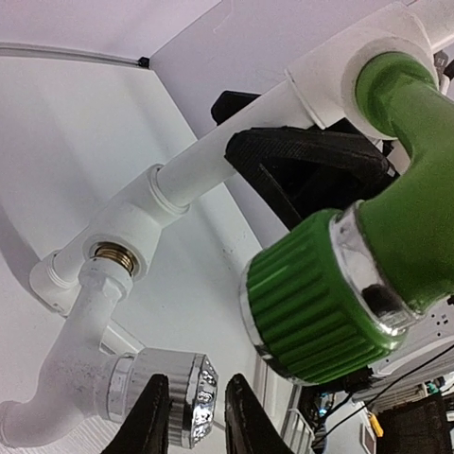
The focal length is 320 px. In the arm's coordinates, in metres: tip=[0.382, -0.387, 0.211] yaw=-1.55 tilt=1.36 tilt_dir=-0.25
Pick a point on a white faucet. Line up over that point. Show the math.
White faucet: pixel (69, 377)
Going straight down, the gripper lands at: (190, 386)
Offset right in the picture ≈ -0.021 m
Offset up in the picture ≈ 0.003 m
Picture right, in the arm's axes = (cos(yaw), sin(yaw)) = (cos(-1.55), sin(-1.55)) = (0.021, -1.000)
Picture up, in the arm's axes = (-sin(yaw), cos(yaw)) = (1.000, 0.021)
Move = offset right × picture right + offset up × picture up = -0.021 × (0.021, -1.000) + 0.003 × (1.000, 0.021) = (0.003, 0.021) m
Target = tip + move = (0.382, -0.387) + (0.003, 0.021) = (0.385, -0.366) m
Length of the move = √(0.003² + 0.021²) = 0.021 m
Lined up to begin with (within 0.02 m)? 0.021 ≥ 0.02, so no
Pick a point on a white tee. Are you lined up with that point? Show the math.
White tee: pixel (328, 76)
Going straight down, the gripper lands at: (190, 386)
Offset right in the picture ≈ -0.019 m (as if seen from straight overhead; perspective puts the point's pixel right of the landing spot)
Offset up in the picture ≈ 0.086 m
Picture right, in the arm's axes = (cos(yaw), sin(yaw)) = (cos(-1.55), sin(-1.55)) = (0.021, -1.000)
Picture up, in the arm's axes = (-sin(yaw), cos(yaw)) = (1.000, 0.021)
Move = offset right × picture right + offset up × picture up = -0.019 × (0.021, -1.000) + 0.086 × (1.000, 0.021) = (0.086, 0.021) m
Target = tip + move = (0.382, -0.387) + (0.086, 0.021) = (0.468, -0.366) m
Length of the move = √(0.086² + 0.021²) = 0.089 m
Lined up (within 0.02 m)? 0.089 ≥ 0.02, so no
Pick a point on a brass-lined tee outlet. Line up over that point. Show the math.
Brass-lined tee outlet: pixel (117, 255)
Going straight down, the gripper lands at: (190, 386)
Offset right in the picture ≈ -0.012 m
Offset up in the picture ≈ 0.068 m
Picture right, in the arm's axes = (cos(yaw), sin(yaw)) = (cos(-1.55), sin(-1.55)) = (0.021, -1.000)
Picture up, in the arm's axes = (-sin(yaw), cos(yaw)) = (1.000, 0.021)
Move = offset right × picture right + offset up × picture up = -0.012 × (0.021, -1.000) + 0.068 × (1.000, 0.021) = (0.068, 0.013) m
Target = tip + move = (0.382, -0.387) + (0.068, 0.013) = (0.450, -0.374) m
Length of the move = √(0.068² + 0.013²) = 0.069 m
Lined up to begin with (within 0.02 m)? 0.069 ≥ 0.02, so no
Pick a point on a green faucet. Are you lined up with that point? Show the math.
Green faucet: pixel (417, 209)
Going straight down, the gripper lands at: (190, 386)
Offset right in the picture ≈ -0.030 m (as if seen from straight overhead; perspective puts the point's pixel right of the landing spot)
Offset up in the picture ≈ 0.007 m
Picture right, in the arm's axes = (cos(yaw), sin(yaw)) = (cos(-1.55), sin(-1.55)) = (0.021, -1.000)
Picture up, in the arm's axes = (-sin(yaw), cos(yaw)) = (1.000, 0.021)
Move = offset right × picture right + offset up × picture up = -0.030 × (0.021, -1.000) + 0.007 × (1.000, 0.021) = (0.006, 0.030) m
Target = tip + move = (0.382, -0.387) + (0.006, 0.030) = (0.388, -0.357) m
Length of the move = √(0.006² + 0.030²) = 0.031 m
Lined up (within 0.02 m)? 0.031 ≥ 0.02, so no
